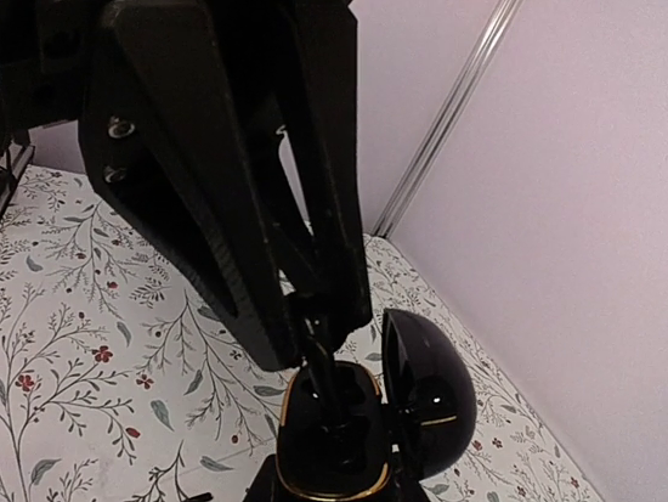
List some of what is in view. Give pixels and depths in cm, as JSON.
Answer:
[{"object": "open charging case", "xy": [346, 456], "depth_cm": 7.1}]

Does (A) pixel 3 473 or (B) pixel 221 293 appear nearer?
(B) pixel 221 293

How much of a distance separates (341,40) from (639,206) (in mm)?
610

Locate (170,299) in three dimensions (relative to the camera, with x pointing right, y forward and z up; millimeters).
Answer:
(-174, 417, -52)

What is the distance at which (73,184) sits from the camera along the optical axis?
506mm

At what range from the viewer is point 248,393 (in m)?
0.362

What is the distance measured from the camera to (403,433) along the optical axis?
81 mm

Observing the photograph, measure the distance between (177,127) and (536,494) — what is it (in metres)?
0.525

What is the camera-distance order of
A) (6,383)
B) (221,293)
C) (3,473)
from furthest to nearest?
(6,383)
(3,473)
(221,293)

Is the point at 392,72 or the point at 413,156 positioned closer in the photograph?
the point at 392,72

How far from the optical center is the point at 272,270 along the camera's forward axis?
7.8 cm

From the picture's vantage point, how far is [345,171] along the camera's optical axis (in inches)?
3.50

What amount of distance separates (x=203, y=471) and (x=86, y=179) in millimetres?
462

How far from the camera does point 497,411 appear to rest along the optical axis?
0.513 m

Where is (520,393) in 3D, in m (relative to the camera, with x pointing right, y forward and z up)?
(0.297, 0.587, -0.225)

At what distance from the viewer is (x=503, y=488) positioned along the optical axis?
38.6 cm

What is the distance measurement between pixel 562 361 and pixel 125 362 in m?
0.593

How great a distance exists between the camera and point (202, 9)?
0.065 meters
